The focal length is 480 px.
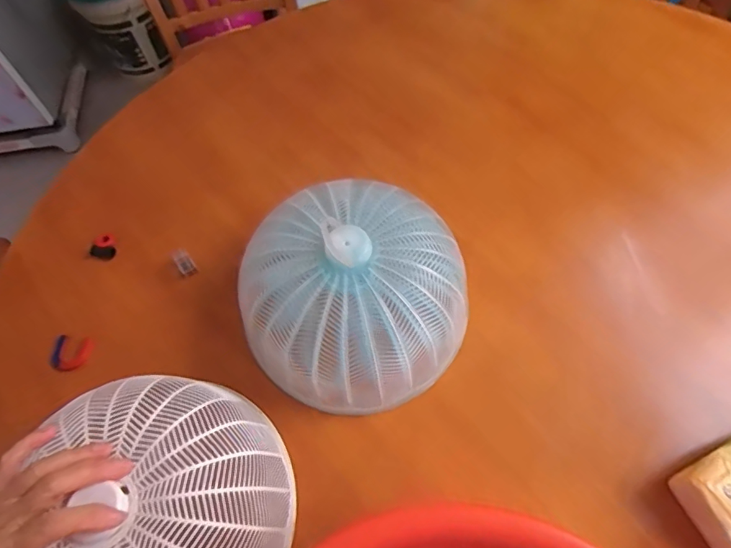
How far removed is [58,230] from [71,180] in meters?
0.089

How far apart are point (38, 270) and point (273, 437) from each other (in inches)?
14.27

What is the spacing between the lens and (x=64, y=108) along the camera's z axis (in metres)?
1.648

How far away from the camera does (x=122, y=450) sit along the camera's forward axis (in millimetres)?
376

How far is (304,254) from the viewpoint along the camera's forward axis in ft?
1.476

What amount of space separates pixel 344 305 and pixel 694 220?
1.525 feet

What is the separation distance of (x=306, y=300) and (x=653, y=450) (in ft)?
1.171

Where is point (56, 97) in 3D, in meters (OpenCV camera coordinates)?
(-1.140, -0.652, 1.791)

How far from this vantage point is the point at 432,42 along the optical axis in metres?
0.739

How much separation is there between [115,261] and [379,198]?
339mm

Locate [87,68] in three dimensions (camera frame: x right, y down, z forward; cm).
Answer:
(-98.7, -73.0, 172.0)

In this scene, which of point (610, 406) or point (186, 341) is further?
point (186, 341)

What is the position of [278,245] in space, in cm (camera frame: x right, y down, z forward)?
(-8.3, -2.8, 46.4)

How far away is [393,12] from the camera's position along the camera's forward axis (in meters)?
0.746

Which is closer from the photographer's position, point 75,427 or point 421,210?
point 75,427

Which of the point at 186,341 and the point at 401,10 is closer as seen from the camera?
the point at 186,341

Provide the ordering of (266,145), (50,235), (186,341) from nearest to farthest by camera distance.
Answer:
1. (186,341)
2. (50,235)
3. (266,145)

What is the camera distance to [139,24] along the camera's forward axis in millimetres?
1628

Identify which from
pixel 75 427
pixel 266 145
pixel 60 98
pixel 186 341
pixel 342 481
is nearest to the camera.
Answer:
pixel 75 427

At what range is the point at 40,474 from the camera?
34.8 cm

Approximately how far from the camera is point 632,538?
1.398 ft

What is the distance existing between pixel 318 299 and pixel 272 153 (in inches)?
13.16

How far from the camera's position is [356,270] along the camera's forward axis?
0.439 metres
